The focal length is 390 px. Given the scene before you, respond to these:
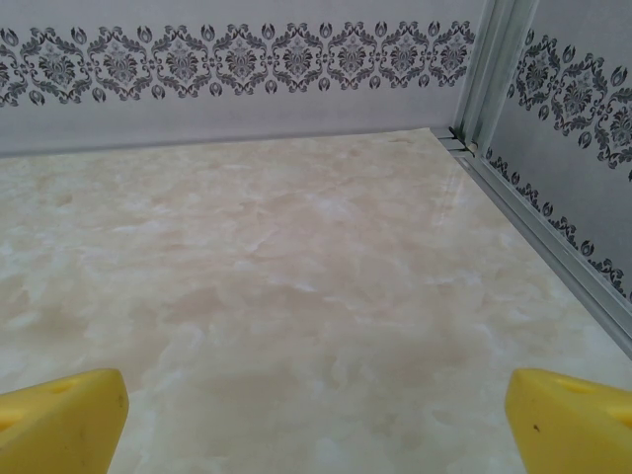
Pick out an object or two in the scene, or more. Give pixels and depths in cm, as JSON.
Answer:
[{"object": "metal rail", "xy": [553, 242], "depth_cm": 36.3}]

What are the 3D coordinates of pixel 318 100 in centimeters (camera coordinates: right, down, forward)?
(0.2, -15.6, 42.9)

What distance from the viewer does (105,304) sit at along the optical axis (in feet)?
0.794

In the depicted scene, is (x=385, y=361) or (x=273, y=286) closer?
(x=385, y=361)

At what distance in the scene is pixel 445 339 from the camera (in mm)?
237

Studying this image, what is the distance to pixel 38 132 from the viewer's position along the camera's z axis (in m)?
0.399

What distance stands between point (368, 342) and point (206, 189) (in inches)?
7.82

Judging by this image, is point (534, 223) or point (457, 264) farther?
point (534, 223)

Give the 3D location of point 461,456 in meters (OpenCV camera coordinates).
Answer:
(0.071, 0.105, 0.187)

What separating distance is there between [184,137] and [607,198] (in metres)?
0.410

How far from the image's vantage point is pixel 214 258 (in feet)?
0.914

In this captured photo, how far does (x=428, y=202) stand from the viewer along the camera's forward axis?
1.128ft

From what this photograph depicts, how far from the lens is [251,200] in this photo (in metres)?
0.332

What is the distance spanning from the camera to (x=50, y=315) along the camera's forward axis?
0.768 ft

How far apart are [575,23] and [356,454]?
0.385 metres

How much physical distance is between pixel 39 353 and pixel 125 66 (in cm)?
28.6

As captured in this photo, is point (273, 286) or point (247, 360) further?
point (273, 286)

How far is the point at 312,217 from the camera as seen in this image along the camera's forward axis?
1.047ft
